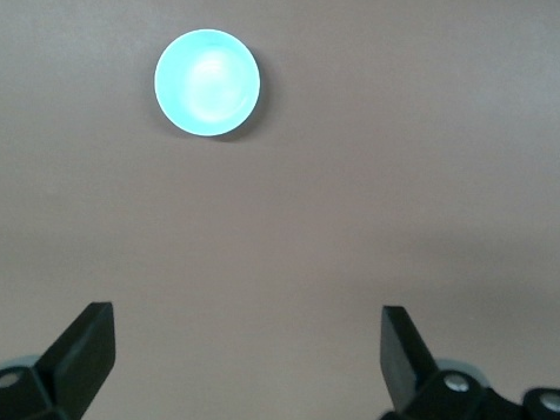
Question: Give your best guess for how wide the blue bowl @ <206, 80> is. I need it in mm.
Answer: 119 millimeters.

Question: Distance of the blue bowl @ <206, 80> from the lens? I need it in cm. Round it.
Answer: 56 centimeters.

